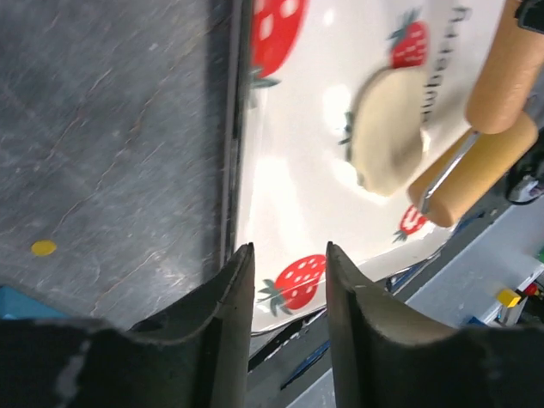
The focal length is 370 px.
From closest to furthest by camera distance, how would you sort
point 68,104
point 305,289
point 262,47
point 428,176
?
point 68,104 → point 262,47 → point 428,176 → point 305,289

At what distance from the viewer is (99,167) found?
167 millimetres

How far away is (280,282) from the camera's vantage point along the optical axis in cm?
28.1

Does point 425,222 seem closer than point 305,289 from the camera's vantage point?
No

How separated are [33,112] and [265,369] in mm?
291

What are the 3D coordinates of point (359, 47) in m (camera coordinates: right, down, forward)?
(0.049, -0.088, 0.205)

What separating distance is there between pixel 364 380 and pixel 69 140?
146 millimetres

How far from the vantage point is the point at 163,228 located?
0.20 metres

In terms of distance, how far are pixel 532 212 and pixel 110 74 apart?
2.011 ft

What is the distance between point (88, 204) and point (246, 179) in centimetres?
7.9

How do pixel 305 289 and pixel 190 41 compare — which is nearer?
pixel 190 41

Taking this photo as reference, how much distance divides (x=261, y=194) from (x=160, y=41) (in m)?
0.10

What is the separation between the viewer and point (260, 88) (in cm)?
18.5

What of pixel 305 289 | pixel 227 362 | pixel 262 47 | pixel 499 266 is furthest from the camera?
pixel 499 266

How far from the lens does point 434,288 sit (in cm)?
47.6

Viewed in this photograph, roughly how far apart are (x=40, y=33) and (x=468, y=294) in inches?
25.10

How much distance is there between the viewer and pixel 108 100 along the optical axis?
155 millimetres

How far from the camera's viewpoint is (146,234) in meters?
0.20

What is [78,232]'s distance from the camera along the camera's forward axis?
17.8 cm

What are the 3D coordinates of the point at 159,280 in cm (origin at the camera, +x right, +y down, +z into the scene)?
(-6.5, 4.5, 22.1)

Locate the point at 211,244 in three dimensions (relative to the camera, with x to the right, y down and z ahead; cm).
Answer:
(-3.6, 2.4, 22.8)

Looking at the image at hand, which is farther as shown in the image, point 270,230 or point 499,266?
point 499,266

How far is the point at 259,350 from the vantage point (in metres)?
0.33
